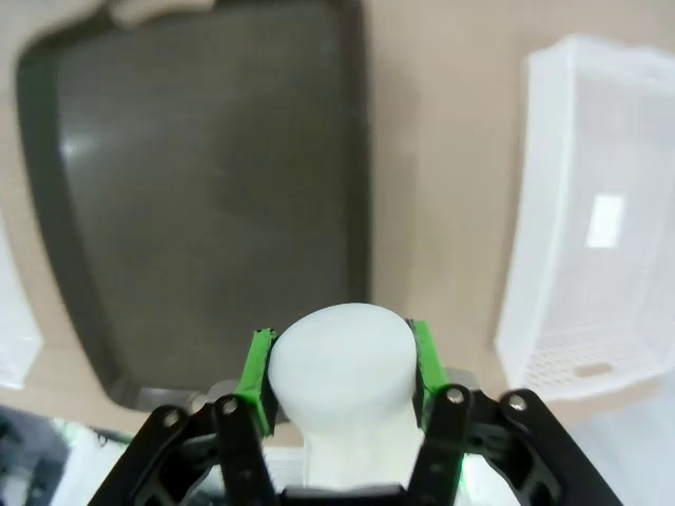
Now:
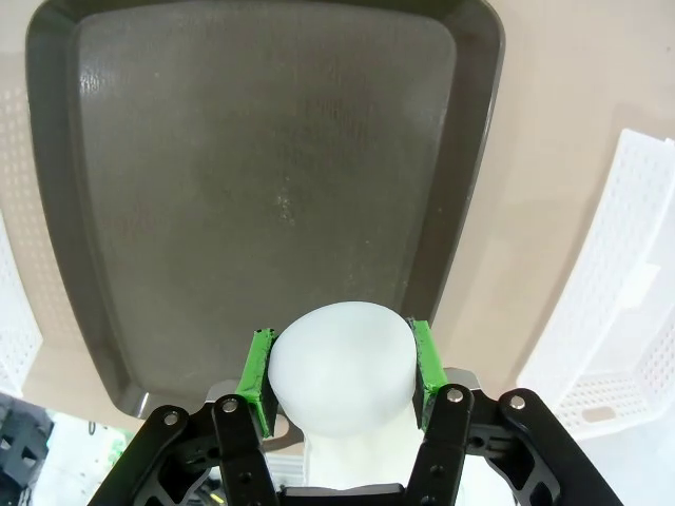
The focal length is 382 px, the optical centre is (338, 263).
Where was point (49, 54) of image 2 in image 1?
[33, 83]
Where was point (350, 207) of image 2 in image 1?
[278, 172]
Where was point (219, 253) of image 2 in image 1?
[178, 232]
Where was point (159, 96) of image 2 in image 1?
[117, 105]
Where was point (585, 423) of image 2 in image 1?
[579, 379]
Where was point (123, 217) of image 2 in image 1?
[99, 211]
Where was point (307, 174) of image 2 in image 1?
[237, 149]
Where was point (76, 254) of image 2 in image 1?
[64, 248]
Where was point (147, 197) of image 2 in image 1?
[115, 190]
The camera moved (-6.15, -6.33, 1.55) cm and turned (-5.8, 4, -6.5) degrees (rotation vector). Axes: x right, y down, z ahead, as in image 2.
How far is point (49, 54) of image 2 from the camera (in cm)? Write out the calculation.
Same point in image 1: (33, 83)
Lens distortion: too large to triangulate
Depth by eye ≈ 16.4 cm
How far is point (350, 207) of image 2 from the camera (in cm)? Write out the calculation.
Same point in image 1: (278, 172)
Lens distortion: small
Corrected for the turn = (278, 172) rotated by (5.8, -4, 6.5) degrees = (262, 120)
Shift in x = 262 − 350 = -88 px
Pixels from centre = 262 − 338 = -76 px
Depth = (focal length × move right − pixels from centre × move ahead) / shift = (382 × (-6.15) − (-76) × 1.55) / (-88) = (-2349.3 − (-117.8)) / (-88) = -2231.5 / (-88) = 25.4 cm
